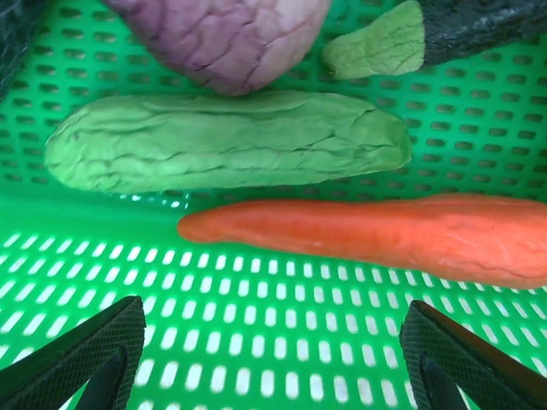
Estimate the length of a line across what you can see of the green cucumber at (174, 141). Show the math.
Real span: about 18.5 cm
Edge pixels: (45, 148), (406, 131)
Span in pixels = sqrt((406 - 45)^2 + (148 - 131)^2) = 361 px
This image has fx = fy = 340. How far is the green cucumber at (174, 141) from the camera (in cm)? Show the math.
Depth = focal length * real span / span in pixels = 340 * 18.5 / 361 = 17.4 cm
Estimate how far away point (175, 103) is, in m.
0.165
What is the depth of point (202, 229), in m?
0.199
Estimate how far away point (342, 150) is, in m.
0.167
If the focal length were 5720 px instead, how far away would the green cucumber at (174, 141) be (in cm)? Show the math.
Depth = focal length * real span / span in pixels = 5720 * 18.5 / 361 = 293.1 cm
